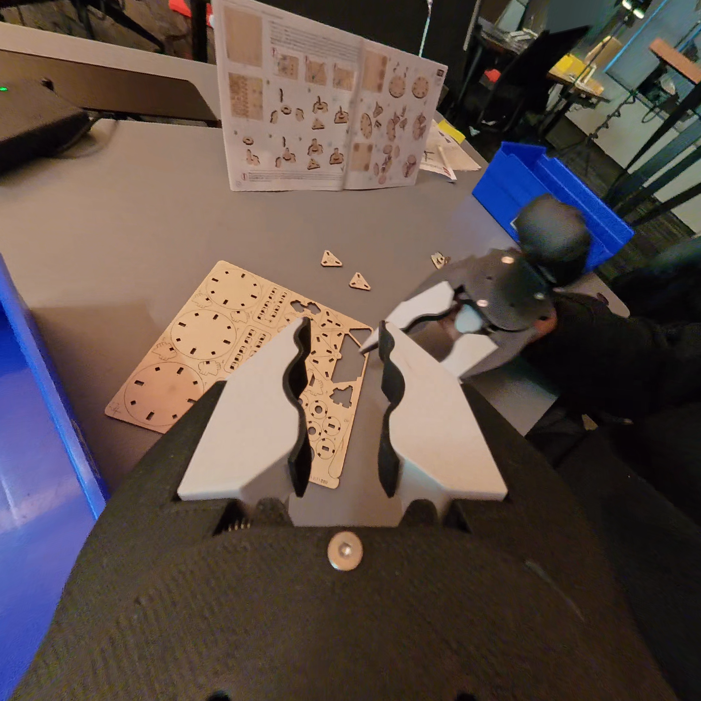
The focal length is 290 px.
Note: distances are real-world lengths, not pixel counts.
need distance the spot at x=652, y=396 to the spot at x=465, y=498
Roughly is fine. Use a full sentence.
The spot at x=465, y=498 lies at a distance from the spot at x=652, y=396 of about 0.41 m.
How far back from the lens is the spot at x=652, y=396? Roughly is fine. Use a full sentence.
The estimated depth of the spot at x=652, y=396 from the camera is 0.33 m.
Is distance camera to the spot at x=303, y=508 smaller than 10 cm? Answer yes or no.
No
